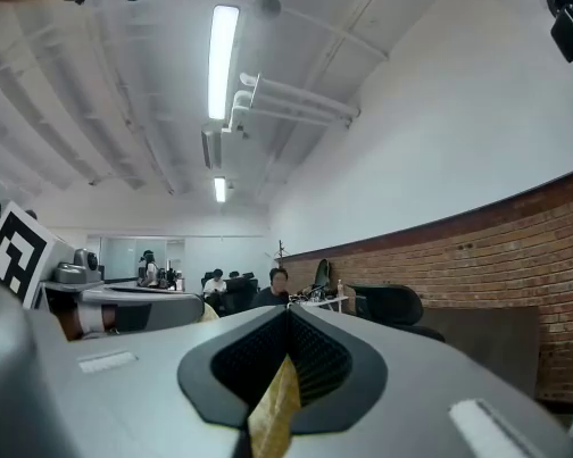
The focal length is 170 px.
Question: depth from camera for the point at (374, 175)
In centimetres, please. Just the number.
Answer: 154

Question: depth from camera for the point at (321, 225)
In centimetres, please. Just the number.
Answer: 252

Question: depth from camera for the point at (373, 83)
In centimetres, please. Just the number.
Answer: 135

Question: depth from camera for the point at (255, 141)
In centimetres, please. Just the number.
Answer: 201

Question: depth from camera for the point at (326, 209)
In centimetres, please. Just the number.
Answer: 237

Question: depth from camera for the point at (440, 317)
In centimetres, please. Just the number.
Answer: 87

